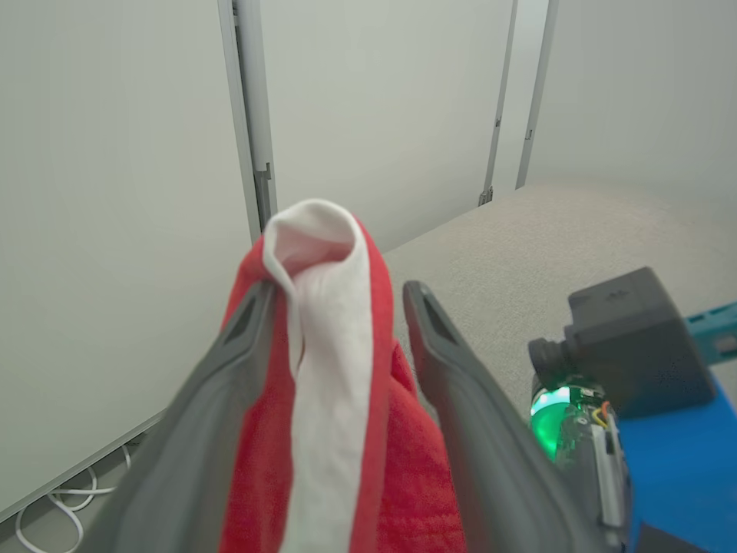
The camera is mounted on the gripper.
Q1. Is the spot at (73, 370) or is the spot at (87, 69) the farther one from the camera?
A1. the spot at (73, 370)

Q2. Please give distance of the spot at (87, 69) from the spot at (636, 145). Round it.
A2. around 135 cm

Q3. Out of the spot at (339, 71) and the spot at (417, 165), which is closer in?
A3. the spot at (339, 71)

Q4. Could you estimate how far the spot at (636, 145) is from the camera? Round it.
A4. around 112 cm

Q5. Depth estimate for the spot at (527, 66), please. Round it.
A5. around 125 cm

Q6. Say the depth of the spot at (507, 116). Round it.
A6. around 136 cm

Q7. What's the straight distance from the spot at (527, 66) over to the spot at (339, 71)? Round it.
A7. around 81 cm

